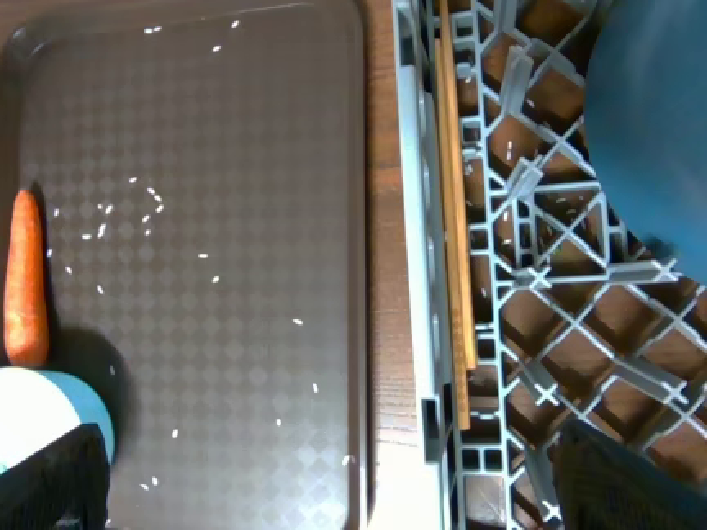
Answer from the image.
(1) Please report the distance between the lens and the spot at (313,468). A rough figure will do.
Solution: 36 cm
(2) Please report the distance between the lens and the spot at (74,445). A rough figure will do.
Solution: 8 cm
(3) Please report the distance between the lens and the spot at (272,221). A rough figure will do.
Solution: 37 cm
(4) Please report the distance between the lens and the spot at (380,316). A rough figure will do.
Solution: 35 cm
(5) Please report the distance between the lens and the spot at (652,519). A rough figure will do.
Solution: 7 cm
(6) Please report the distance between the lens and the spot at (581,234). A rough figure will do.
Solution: 32 cm
